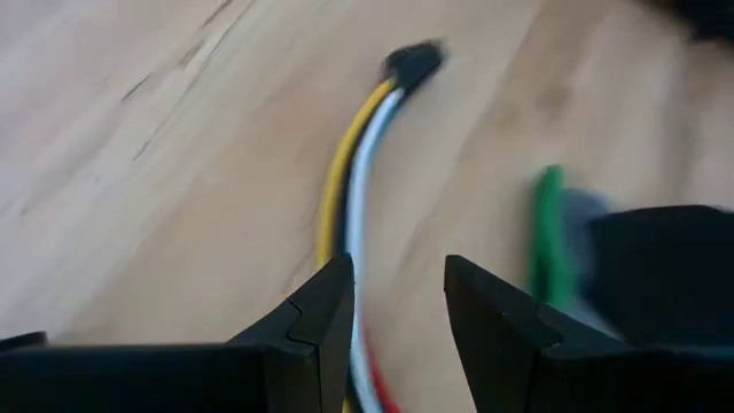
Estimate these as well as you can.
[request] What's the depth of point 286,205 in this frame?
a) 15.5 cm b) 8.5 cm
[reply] a)
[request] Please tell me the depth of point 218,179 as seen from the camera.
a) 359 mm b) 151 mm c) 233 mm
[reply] b)
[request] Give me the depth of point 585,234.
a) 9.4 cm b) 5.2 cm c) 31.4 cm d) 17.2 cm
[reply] d)
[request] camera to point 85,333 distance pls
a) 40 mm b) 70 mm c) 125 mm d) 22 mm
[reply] c)
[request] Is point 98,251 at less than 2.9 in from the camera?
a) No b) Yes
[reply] a)
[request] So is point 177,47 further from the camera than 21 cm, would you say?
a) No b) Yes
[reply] a)
